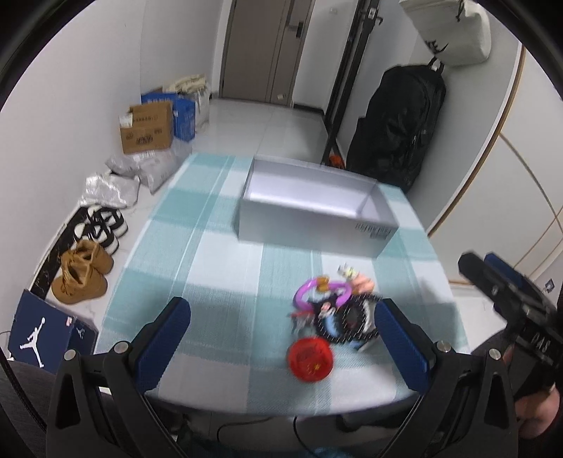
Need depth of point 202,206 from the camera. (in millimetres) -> Roughly 278 mm from the viewpoint.
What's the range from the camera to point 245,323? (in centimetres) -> 18.9 cm.
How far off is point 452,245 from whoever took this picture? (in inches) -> About 20.4 in.
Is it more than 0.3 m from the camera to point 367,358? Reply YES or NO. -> NO
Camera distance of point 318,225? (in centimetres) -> That's 23.0 cm.
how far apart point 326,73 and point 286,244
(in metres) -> Estimated: 2.439 m.
